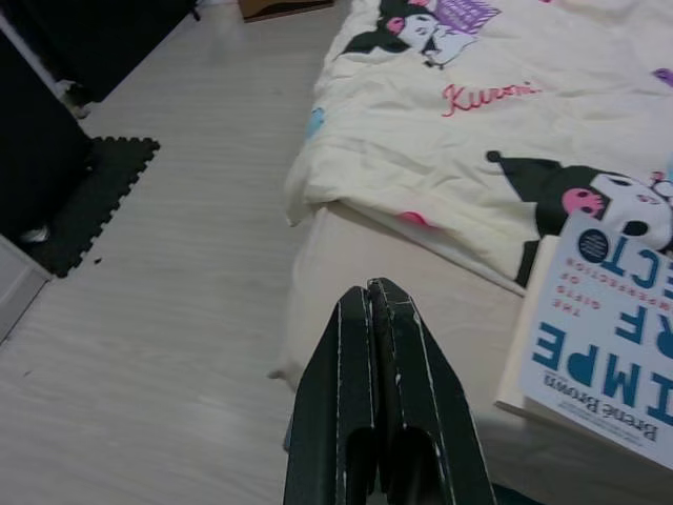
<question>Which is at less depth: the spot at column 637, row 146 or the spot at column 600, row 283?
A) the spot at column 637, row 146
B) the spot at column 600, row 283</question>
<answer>B</answer>
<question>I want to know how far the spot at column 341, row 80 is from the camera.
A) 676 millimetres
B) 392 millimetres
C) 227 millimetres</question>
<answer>A</answer>
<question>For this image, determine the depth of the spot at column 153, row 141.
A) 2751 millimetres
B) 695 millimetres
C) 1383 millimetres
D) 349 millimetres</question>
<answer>C</answer>
